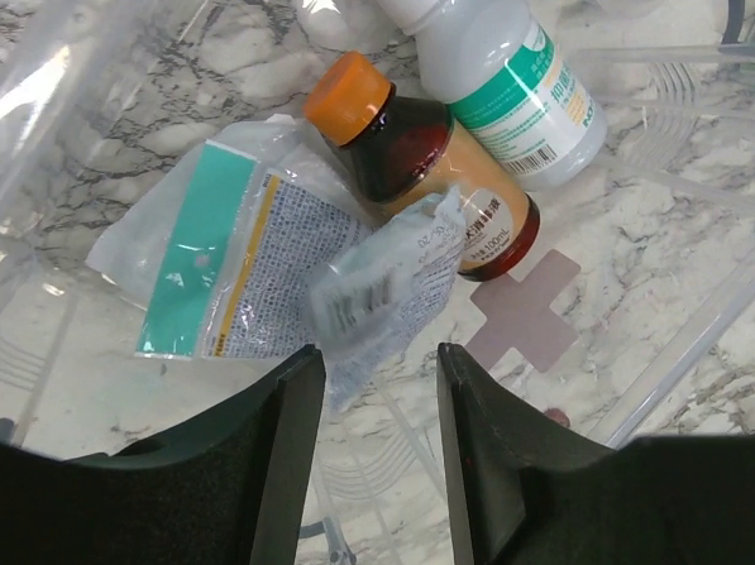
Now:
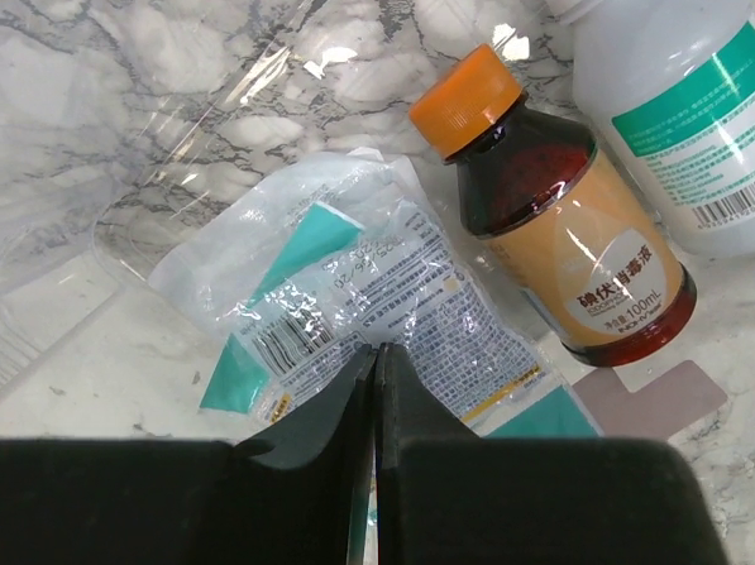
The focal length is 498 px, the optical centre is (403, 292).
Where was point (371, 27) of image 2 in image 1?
[263, 33]
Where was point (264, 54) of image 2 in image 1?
[172, 69]
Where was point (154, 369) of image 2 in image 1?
[121, 371]
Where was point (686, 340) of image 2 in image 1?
[546, 241]
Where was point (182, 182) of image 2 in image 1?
[115, 196]
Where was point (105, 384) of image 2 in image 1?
[75, 398]
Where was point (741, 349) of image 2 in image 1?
[584, 239]
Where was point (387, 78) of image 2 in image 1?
[284, 75]
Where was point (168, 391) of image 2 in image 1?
[139, 387]
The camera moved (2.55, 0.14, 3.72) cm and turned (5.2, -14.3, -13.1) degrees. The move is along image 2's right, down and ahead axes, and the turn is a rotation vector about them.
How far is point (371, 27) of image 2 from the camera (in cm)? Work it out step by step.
In image 1: (263, 33)
Lens distortion: small
With the camera's turn undone = (263, 33) rotated by (-5.2, 14.3, 13.1) degrees = (446, 84)
Parallax in x = 446 - 371 = 75 px
Pixels from centre = 446 - 403 = 43 px
Depth = (focal length · move right - pixels from centre · move ahead) / parallax = (498 · 2.55 - 43 · 3.72) / 75 = (1269.9 - 159.96) / 75 = 1109.94 / 75 = 14.8 cm
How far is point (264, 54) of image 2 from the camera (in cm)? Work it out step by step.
In image 1: (172, 69)
Lens distortion: small
With the camera's turn undone = (172, 69) rotated by (-5.2, 14.3, 13.1) degrees = (359, 105)
Parallax in x = 359 - 264 = 95 px
Pixels from centre = 359 - 403 = -44 px
Depth = (focal length · move right - pixels from centre · move ahead) / parallax = (498 · 2.55 - (-44) · 3.72) / 95 = (1269.9 - (-163.68)) / 95 = 1433.58 / 95 = 15.1 cm
